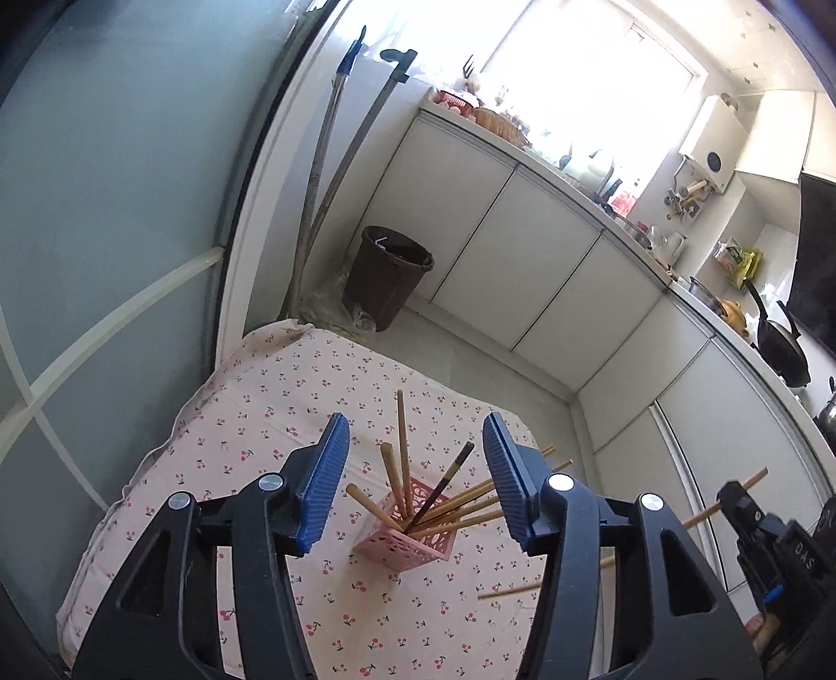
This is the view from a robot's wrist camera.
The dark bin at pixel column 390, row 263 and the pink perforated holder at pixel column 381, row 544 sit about 80.4 centimetres from each other.
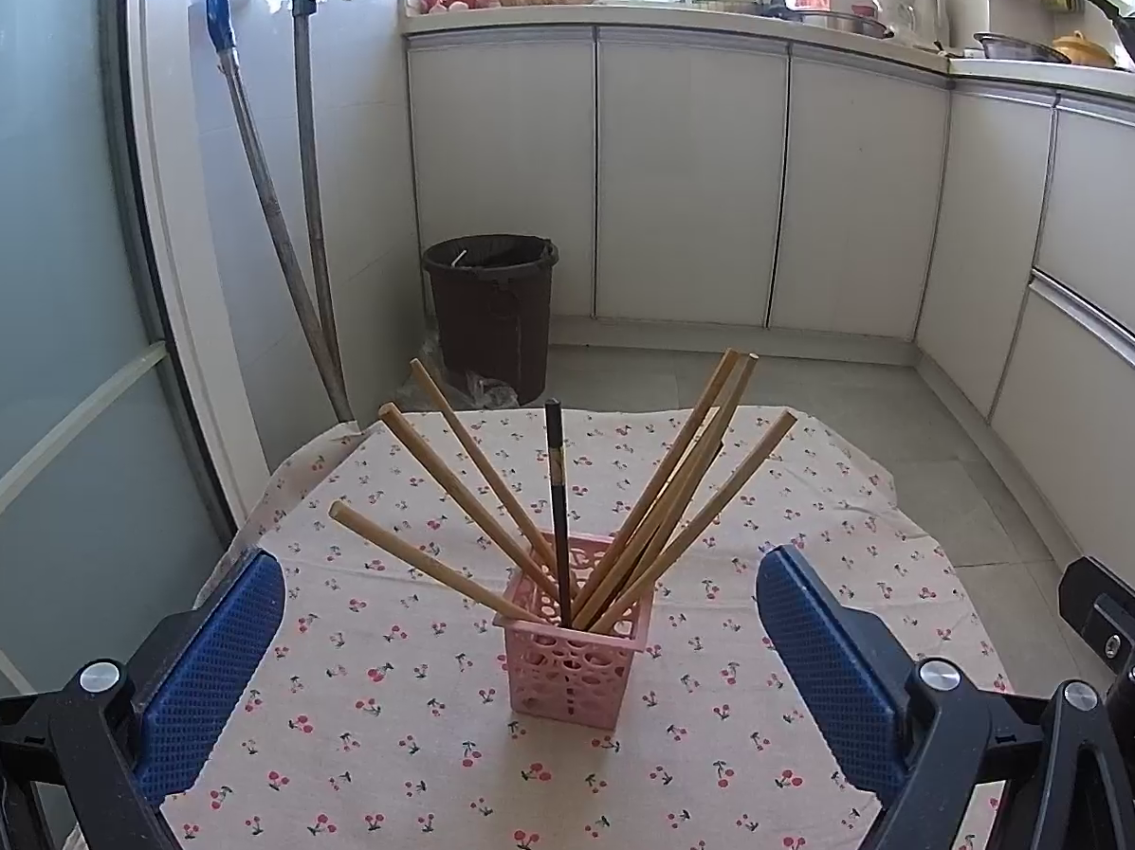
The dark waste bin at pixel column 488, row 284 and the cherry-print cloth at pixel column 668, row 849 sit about 91.2 centimetres from each other.
